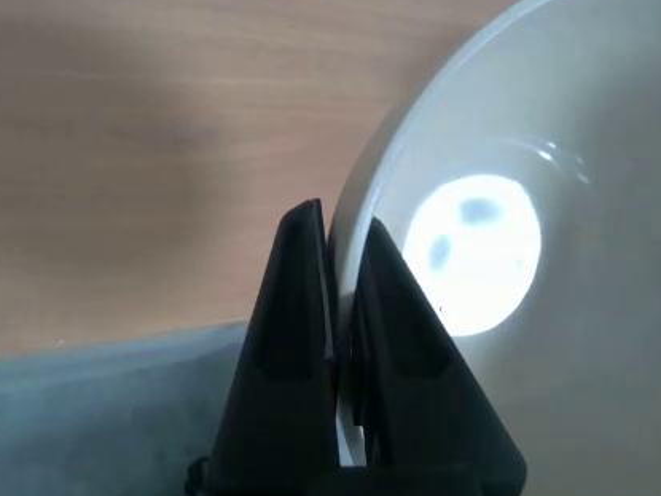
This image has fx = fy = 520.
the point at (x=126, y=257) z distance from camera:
10.5 inches
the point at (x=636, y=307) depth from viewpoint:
6.3 inches
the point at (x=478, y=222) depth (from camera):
6.3 inches
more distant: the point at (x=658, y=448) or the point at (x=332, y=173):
The point at (x=332, y=173)
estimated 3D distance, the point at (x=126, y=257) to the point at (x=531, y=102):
8.3 inches
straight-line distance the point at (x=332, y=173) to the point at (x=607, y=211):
7.8 inches
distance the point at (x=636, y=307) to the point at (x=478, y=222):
2.1 inches
